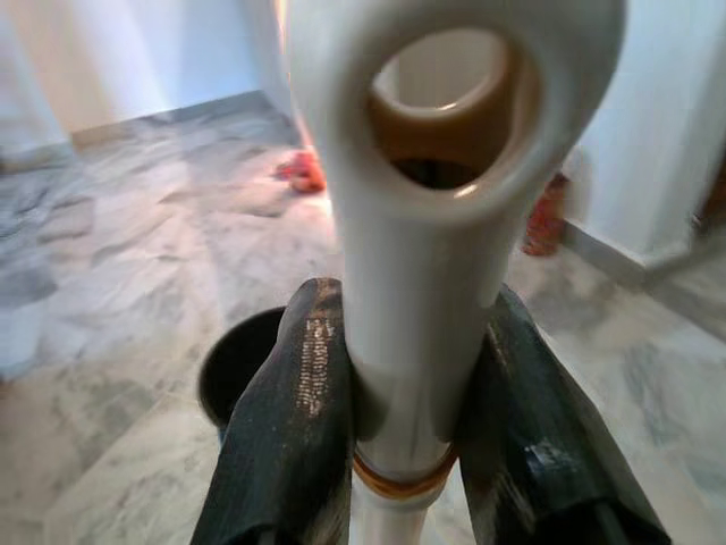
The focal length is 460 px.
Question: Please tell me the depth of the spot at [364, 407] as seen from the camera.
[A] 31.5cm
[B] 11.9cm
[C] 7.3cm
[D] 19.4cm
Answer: C

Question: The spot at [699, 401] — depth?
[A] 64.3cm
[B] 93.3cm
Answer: B

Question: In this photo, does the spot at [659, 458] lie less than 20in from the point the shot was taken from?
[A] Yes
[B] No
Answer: B

